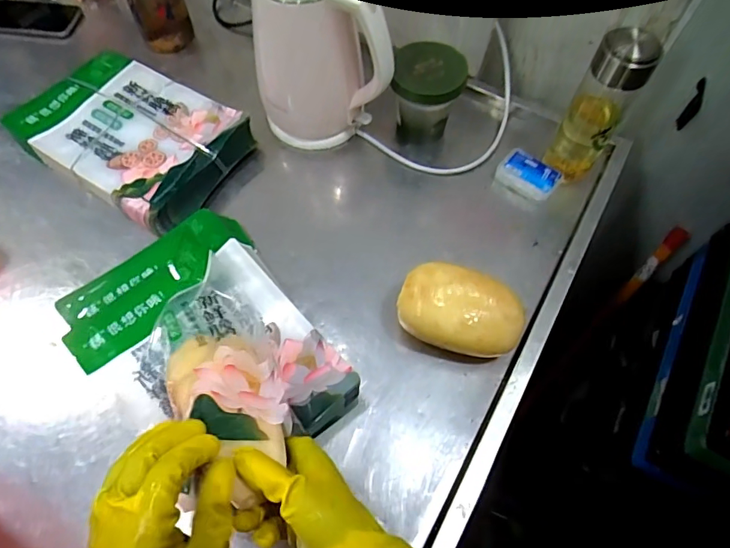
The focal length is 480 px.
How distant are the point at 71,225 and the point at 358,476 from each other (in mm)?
501

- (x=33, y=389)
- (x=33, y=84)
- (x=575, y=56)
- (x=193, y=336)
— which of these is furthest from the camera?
(x=33, y=84)

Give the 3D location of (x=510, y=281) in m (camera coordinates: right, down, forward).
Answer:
(0.186, 0.010, 0.610)

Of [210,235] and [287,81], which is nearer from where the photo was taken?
[210,235]

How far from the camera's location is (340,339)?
1.866 feet

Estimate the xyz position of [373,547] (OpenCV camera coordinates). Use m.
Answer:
(0.006, 0.192, 0.336)

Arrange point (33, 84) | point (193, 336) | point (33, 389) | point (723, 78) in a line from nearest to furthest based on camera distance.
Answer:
point (193, 336) → point (33, 389) → point (723, 78) → point (33, 84)

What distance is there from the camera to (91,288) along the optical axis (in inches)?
21.92

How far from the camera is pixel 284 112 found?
2.208 ft

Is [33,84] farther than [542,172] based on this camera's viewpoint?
Yes

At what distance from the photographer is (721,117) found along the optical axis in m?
0.674

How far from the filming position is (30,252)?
628 millimetres

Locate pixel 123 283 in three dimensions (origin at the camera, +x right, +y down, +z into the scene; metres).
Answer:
(-0.283, 0.012, 0.561)

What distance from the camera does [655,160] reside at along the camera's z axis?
770mm

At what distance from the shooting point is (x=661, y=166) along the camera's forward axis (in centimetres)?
77.8

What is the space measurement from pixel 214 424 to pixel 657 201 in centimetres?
80.9

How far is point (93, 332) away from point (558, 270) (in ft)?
1.831

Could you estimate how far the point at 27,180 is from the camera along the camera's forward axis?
676 mm

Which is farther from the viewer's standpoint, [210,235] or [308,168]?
[308,168]

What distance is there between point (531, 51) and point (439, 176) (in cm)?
24.8

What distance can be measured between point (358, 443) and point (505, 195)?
392 millimetres

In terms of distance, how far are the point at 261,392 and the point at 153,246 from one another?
0.918 feet

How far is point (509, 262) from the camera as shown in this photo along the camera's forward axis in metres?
0.623
